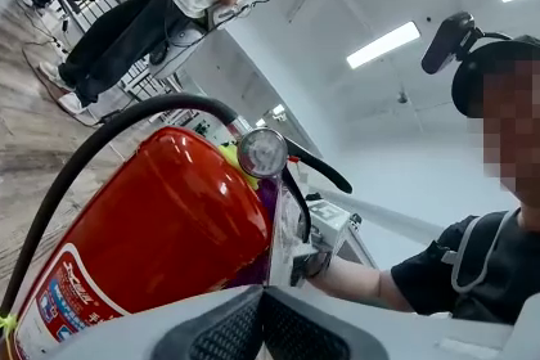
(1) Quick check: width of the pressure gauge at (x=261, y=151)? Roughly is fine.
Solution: approximately 4 cm
